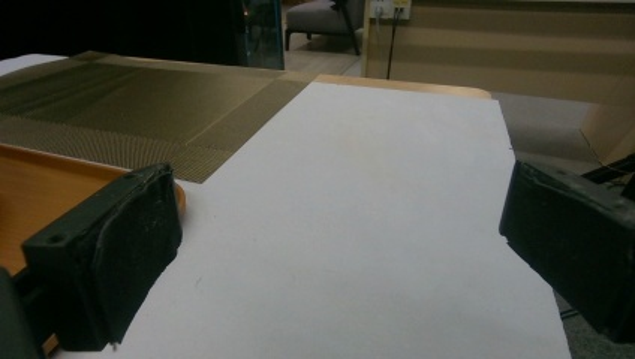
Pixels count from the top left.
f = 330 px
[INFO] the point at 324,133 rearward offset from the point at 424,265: 13.7 centimeters
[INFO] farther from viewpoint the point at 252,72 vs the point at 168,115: the point at 252,72
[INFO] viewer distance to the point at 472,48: 134.2 centimeters
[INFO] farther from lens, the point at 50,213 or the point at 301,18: the point at 301,18
